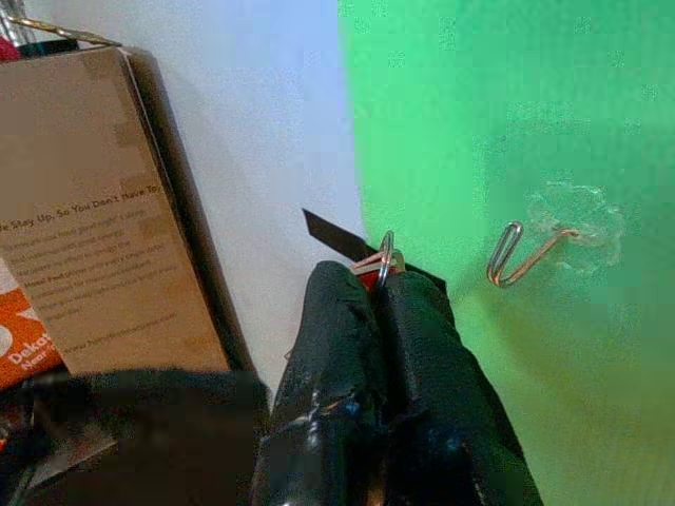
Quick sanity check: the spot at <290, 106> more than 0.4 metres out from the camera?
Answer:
No.
